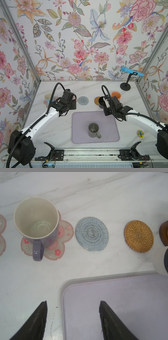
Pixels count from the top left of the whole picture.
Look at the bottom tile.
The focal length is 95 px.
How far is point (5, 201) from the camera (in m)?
0.276
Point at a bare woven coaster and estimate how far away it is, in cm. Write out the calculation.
Position in the image: (138, 236)
Endpoints: (138, 220), (138, 252)
Apparent size = 252 - 220 = 32 px
Real size ≈ 10.8 cm
Distance from the camera = focal length * real size / apparent size = 95 * 10.8 / 32 = 32.1 cm
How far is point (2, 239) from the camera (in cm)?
25.3
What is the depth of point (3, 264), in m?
0.242
